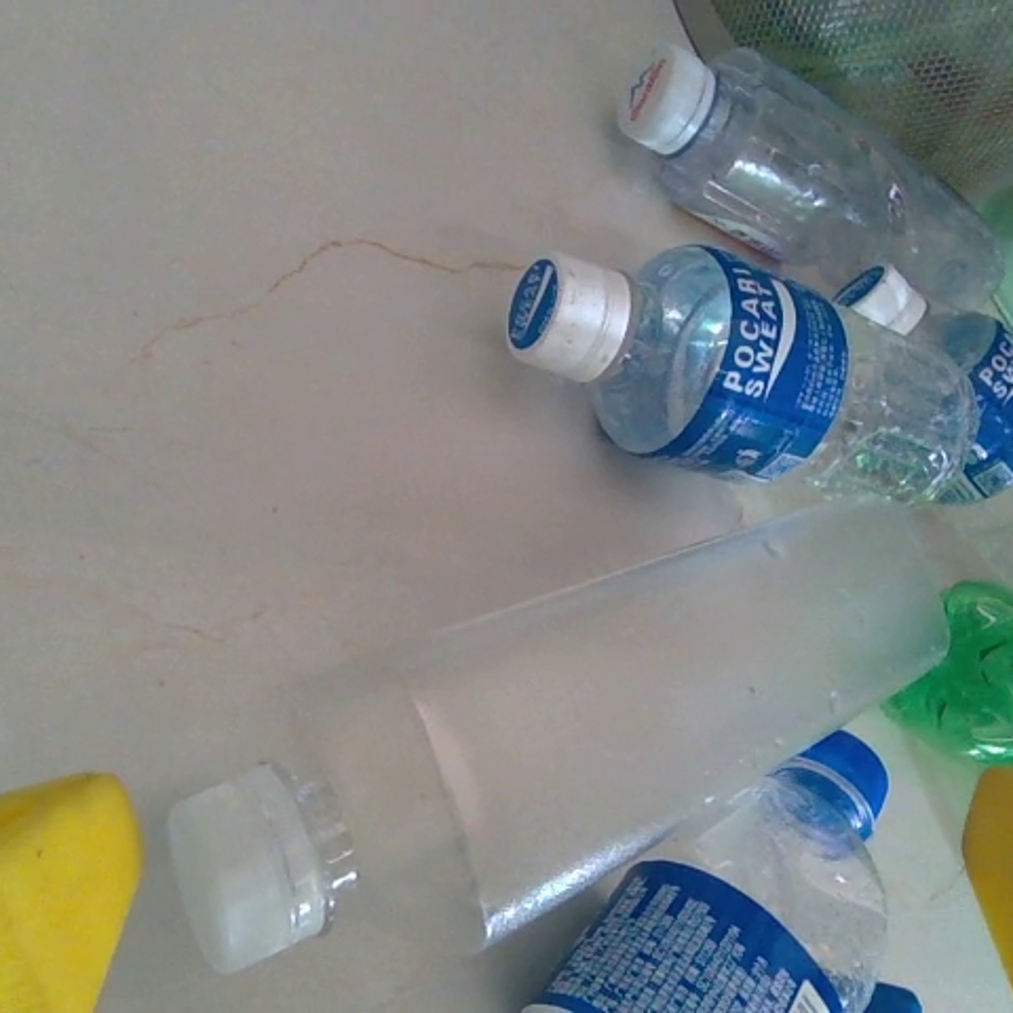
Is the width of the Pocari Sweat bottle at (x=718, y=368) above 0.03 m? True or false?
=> true
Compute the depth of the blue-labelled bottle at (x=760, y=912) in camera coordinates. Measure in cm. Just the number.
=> 17.6
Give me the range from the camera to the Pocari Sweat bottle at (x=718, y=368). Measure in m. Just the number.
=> 0.214
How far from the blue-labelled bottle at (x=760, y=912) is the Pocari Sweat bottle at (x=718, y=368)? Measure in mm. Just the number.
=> 128
